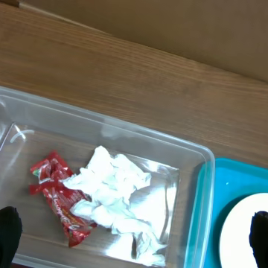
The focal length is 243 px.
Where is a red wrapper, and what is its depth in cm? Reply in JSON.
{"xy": [58, 197], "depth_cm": 33.4}
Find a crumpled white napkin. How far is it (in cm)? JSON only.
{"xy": [113, 185], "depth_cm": 37.4}
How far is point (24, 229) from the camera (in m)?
0.35
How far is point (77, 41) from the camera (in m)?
0.47
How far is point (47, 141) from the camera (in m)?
0.39
